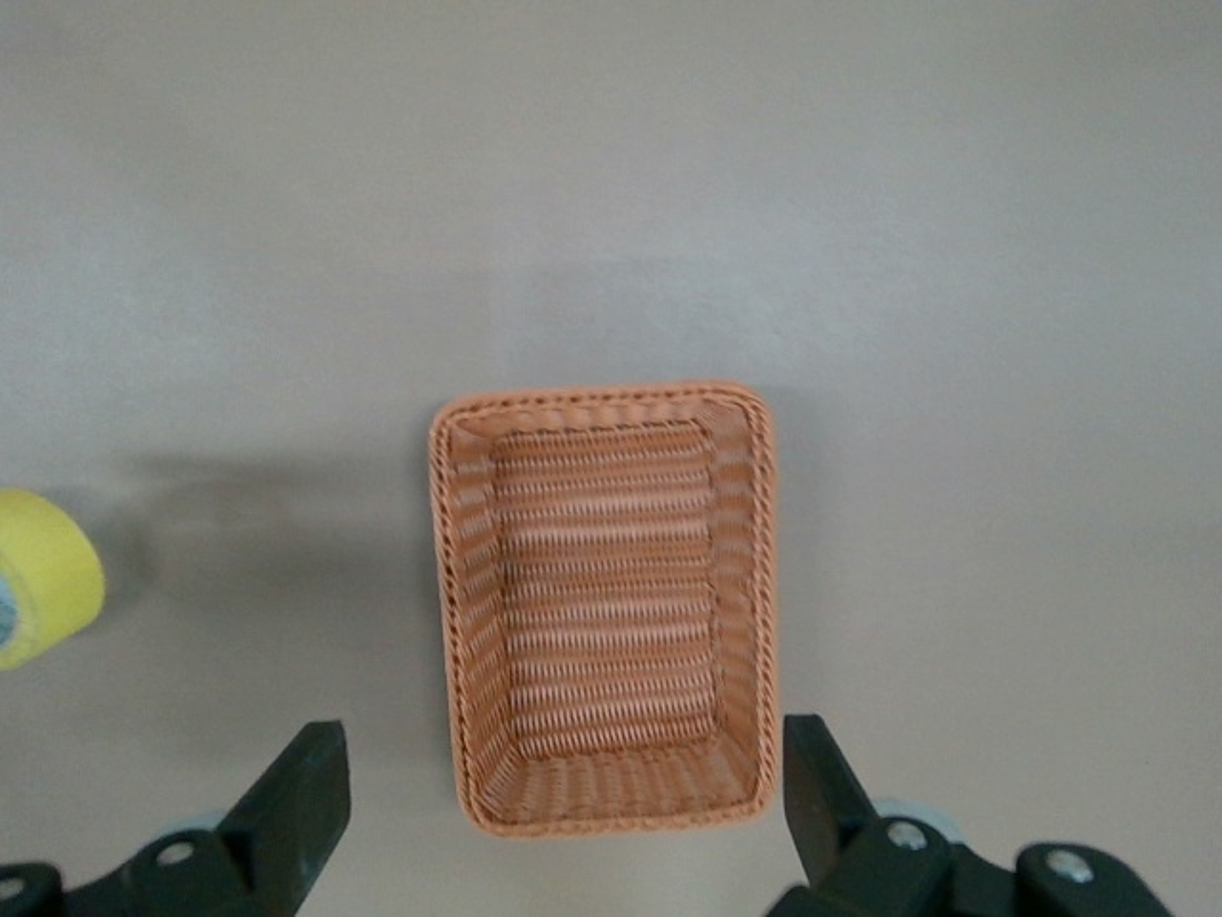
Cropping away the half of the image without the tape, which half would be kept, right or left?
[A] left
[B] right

A

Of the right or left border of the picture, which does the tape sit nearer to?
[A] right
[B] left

B

